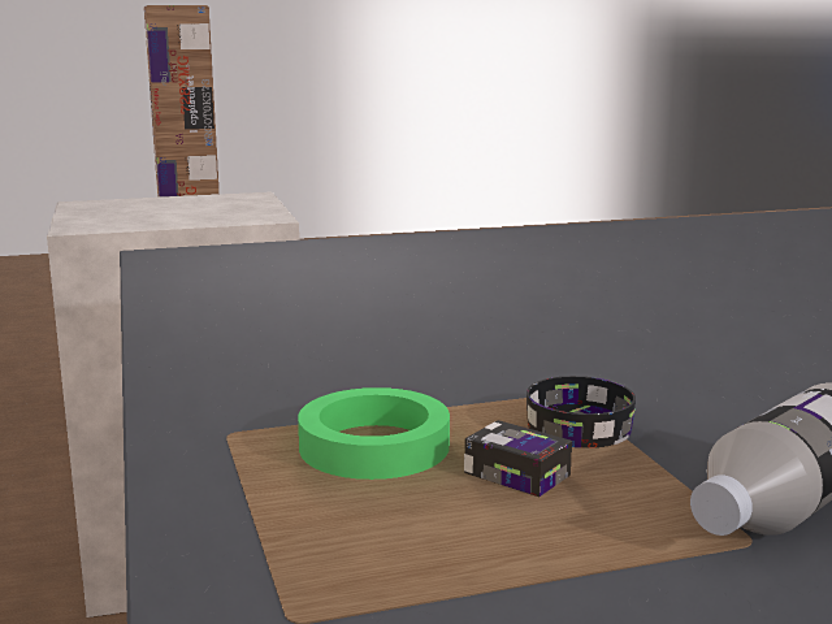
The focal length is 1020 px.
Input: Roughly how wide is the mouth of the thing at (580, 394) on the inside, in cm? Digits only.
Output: 7.4
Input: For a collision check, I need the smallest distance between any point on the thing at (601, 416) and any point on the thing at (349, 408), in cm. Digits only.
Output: 6.1
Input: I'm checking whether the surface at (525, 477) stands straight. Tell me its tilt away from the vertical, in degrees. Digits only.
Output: 0
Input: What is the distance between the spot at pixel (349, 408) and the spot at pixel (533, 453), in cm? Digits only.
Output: 15.9
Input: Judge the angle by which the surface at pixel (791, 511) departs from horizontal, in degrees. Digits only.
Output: 78
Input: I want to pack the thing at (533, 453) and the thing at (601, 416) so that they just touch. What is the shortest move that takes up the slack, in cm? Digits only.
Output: 3.7
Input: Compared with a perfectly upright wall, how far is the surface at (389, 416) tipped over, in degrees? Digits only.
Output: 0
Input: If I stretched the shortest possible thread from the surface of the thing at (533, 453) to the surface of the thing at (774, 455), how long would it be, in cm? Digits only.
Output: 8.9
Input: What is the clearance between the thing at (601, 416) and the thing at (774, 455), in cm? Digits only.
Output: 9.5
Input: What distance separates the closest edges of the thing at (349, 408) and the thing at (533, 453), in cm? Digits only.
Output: 2.3
